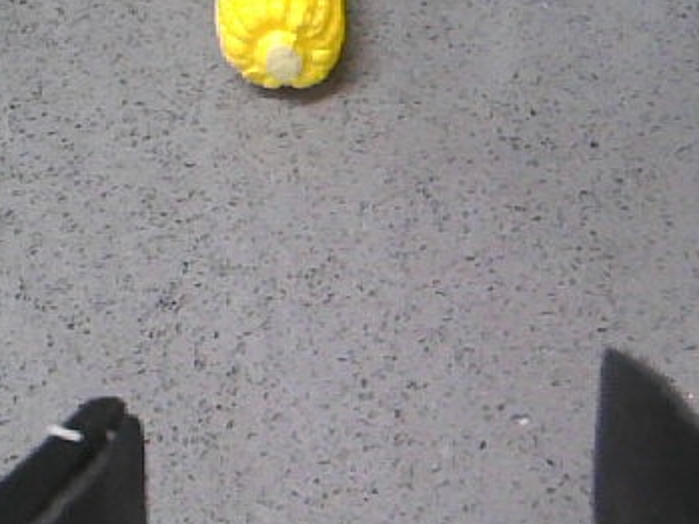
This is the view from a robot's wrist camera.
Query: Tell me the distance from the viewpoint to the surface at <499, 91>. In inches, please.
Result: Close to 15.4 in.
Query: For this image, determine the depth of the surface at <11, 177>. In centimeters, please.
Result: 36.5 cm from the camera.
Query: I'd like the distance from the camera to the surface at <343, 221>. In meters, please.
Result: Somewhere near 0.353 m.
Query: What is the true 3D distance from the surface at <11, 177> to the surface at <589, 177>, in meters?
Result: approx 0.214 m
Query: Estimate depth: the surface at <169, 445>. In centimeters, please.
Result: The depth is 30.5 cm.
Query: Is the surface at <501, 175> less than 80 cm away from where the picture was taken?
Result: Yes.
